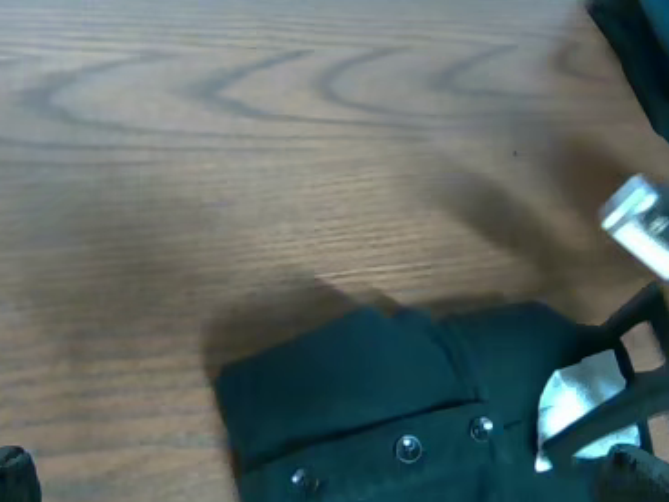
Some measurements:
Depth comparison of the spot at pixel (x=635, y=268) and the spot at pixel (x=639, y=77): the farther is the spot at pixel (x=639, y=77).
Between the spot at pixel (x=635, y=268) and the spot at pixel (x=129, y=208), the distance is 37.0 centimetres.
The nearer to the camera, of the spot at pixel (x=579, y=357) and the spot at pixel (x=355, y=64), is the spot at pixel (x=579, y=357).
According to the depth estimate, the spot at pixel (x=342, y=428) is 27.5 centimetres from the camera.
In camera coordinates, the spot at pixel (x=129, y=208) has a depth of 36.4 centimetres.
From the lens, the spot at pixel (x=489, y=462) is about 27.3 centimetres away.
